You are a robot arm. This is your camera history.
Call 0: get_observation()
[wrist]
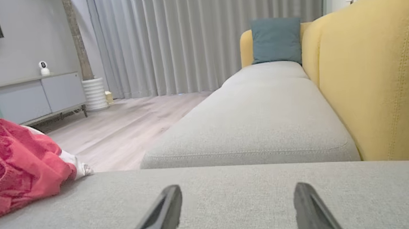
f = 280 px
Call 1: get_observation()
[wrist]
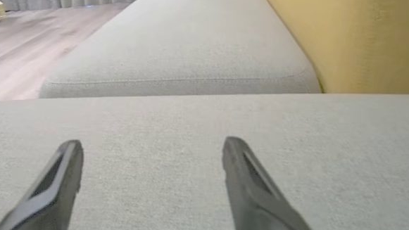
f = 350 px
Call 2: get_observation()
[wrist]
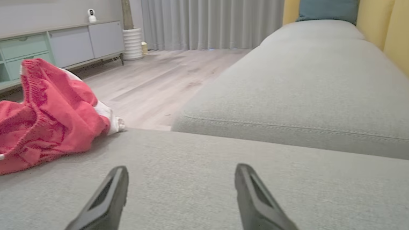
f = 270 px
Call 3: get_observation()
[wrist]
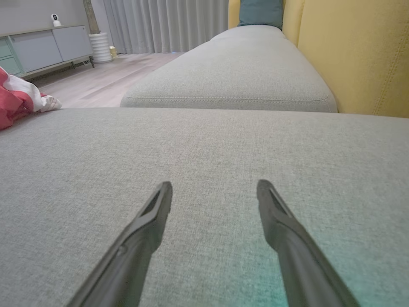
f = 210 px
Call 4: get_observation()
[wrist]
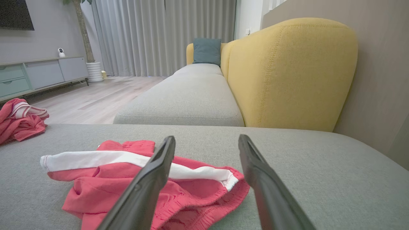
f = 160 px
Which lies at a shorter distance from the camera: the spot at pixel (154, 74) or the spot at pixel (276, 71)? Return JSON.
{"value": "spot at pixel (276, 71)"}
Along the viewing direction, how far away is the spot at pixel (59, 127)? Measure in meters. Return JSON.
{"value_m": 0.460}
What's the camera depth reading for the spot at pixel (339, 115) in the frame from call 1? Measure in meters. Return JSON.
{"value_m": 0.392}
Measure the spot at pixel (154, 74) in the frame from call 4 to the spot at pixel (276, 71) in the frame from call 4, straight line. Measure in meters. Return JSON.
{"value_m": 3.658}
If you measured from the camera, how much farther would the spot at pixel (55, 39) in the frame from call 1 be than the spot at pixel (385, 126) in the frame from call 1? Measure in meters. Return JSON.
{"value_m": 2.028}
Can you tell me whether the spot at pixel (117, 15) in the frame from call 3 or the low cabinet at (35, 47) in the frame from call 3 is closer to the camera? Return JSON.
{"value": "low cabinet at (35, 47) in the frame from call 3"}
